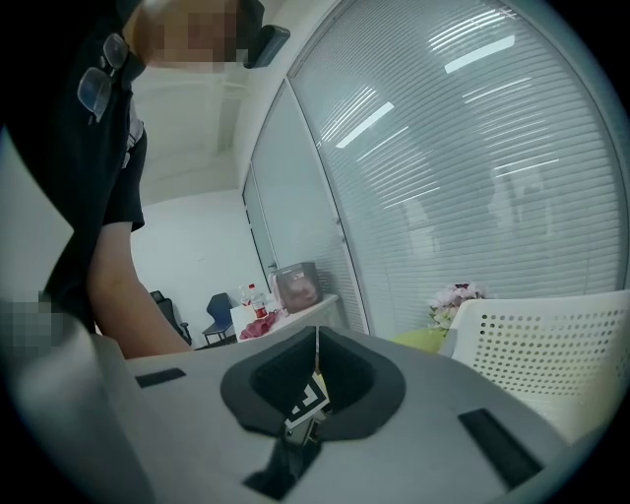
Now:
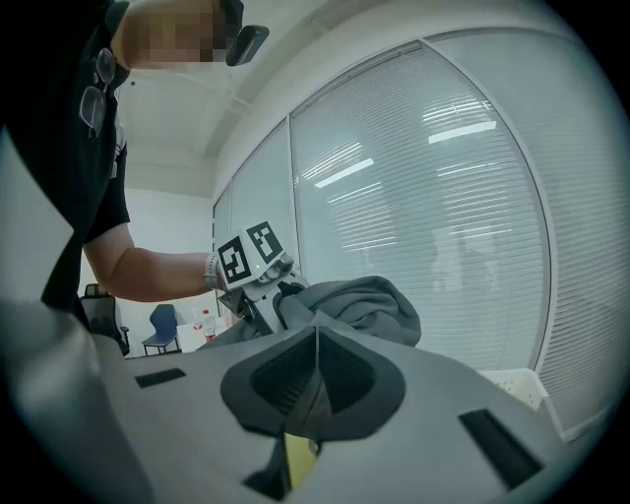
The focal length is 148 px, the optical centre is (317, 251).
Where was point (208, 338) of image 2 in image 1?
[257, 312]
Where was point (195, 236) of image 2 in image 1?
[232, 228]
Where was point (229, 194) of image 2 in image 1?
[253, 176]
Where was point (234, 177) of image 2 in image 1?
[253, 158]
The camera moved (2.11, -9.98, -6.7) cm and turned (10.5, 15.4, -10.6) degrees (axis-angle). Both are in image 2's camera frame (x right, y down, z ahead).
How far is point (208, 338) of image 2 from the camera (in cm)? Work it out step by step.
Match in image 1: (257, 312)
Lens distortion: too large to triangulate
Depth by eye ≈ 64.4 cm
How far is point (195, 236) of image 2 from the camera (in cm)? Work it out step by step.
Match in image 1: (232, 228)
Lens distortion: too large to triangulate
Depth by eye ≈ 196.2 cm
